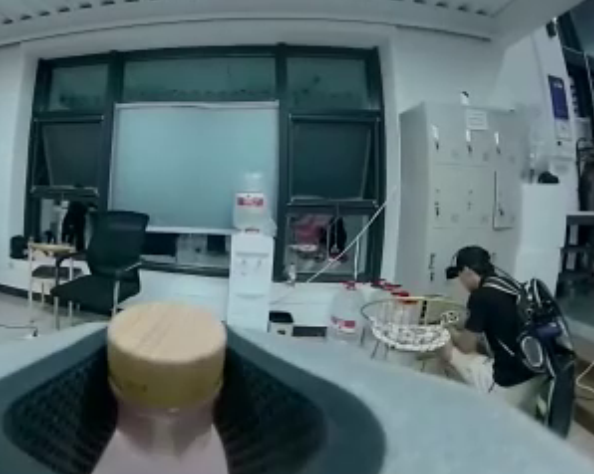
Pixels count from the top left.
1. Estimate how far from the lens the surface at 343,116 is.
Around 110.3 inches.
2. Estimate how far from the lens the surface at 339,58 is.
Around 110.1 inches.
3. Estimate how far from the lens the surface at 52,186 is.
Around 92.1 inches.
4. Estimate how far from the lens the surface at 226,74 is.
Around 103.0 inches.
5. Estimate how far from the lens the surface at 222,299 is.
Around 102.6 inches.
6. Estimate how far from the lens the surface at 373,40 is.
Around 102.9 inches.
